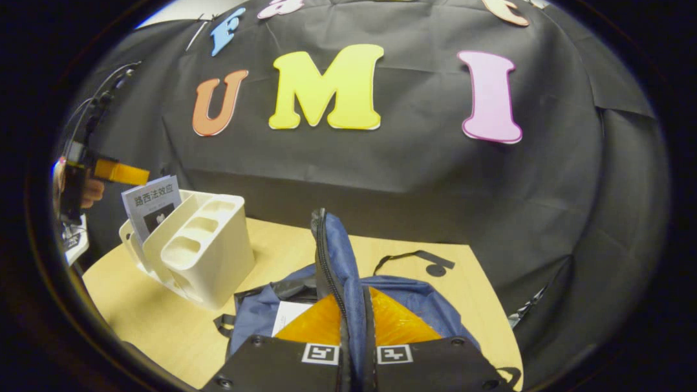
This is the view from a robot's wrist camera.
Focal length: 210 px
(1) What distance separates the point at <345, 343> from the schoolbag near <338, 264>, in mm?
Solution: Approximately 63 millimeters.
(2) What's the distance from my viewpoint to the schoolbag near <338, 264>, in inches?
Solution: That's 5 inches.
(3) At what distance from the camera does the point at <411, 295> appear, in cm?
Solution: I'd estimate 37 centimeters.
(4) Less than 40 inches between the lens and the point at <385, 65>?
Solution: yes
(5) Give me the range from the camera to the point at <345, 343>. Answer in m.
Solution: I'd say 0.07 meters.
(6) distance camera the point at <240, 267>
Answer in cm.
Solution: Roughly 40 centimeters.
